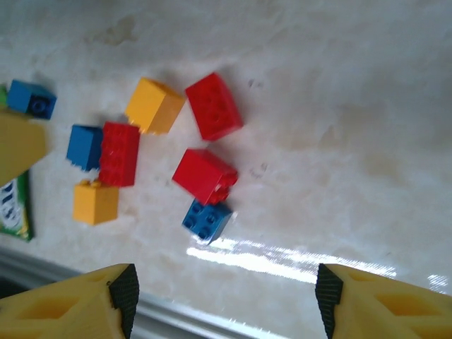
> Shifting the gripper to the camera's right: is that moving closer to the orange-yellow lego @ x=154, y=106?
No
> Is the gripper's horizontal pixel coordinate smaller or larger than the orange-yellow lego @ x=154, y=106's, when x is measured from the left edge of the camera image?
Larger
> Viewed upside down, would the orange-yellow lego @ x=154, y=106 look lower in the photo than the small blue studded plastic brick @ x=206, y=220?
Yes
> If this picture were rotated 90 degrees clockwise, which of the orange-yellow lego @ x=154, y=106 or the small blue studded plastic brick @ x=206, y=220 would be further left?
The small blue studded plastic brick
